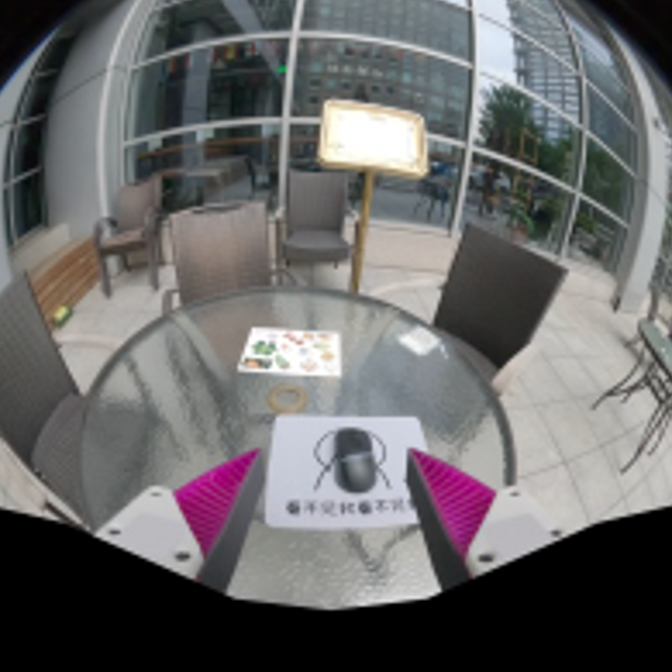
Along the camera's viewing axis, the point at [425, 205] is 2.89 m out.
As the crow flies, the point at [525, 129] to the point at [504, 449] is 3.94 m.
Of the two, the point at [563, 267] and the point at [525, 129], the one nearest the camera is the point at [563, 267].
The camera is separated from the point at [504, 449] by 0.48 m.
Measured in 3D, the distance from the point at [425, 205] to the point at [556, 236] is 1.95 m.
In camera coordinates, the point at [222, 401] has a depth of 0.54 m.
